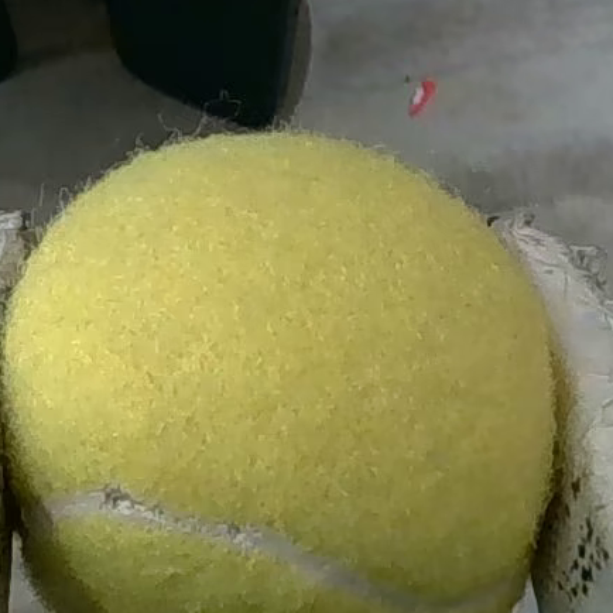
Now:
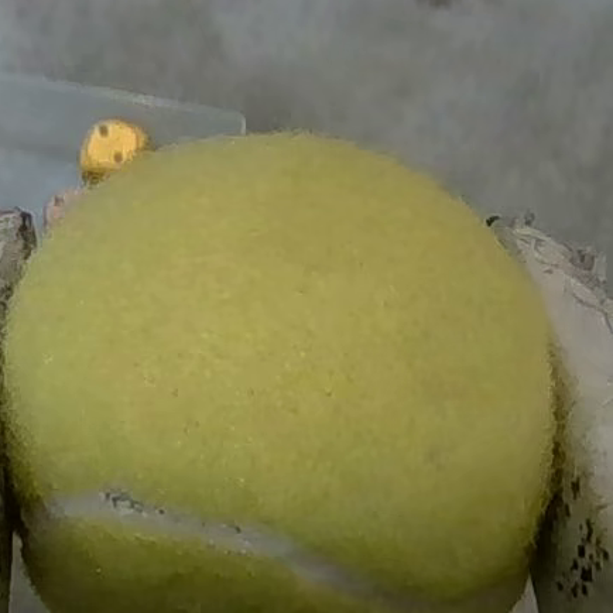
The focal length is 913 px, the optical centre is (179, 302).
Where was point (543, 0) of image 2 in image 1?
out of view
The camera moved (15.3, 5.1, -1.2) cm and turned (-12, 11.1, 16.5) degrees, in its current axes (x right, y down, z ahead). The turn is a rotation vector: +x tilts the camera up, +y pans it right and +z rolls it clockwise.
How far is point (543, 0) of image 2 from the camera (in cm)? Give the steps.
In image 1: out of view, so can't triangulate
Depth by eye: about 84.3 cm
